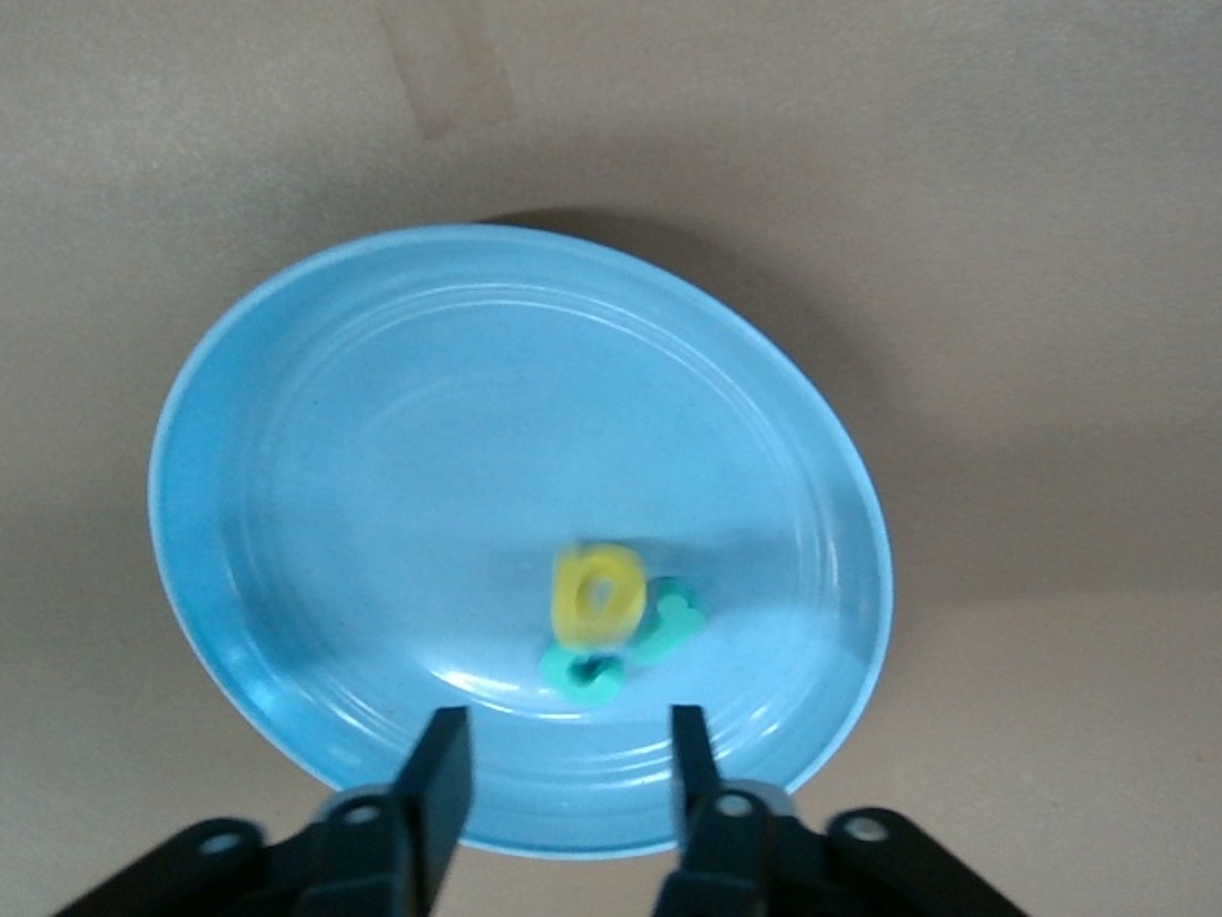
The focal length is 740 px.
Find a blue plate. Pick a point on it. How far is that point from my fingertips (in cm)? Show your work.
Where the fingertips would meet: at (570, 746), depth ≈ 16.4 cm
Blue plate: at (346, 480), depth ≈ 20.7 cm
Forward = object depth - fingertip depth = 20.7 - 16.4 = 4.3 cm
Right of the fingertips ≈ -6.5 cm
Down from the fingertips ≈ -5.8 cm
Straight-line distance = sqrt(forward^2 + right^2 + down^2) = sqrt(4.3^2 + (-6.5)^2 + (-5.8)^2) = 9.7 cm
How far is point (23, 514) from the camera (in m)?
0.231
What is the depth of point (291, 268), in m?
0.160
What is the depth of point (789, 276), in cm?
17.3
